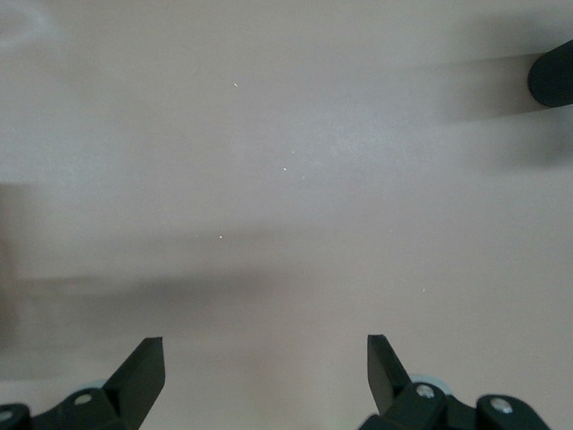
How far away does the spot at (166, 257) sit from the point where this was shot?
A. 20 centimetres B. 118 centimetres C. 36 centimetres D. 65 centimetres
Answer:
D
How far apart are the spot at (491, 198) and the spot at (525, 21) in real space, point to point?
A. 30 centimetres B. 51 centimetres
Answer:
A
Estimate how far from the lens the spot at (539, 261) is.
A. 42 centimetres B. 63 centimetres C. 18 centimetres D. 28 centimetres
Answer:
B
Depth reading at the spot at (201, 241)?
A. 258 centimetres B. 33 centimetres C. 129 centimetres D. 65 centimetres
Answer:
D
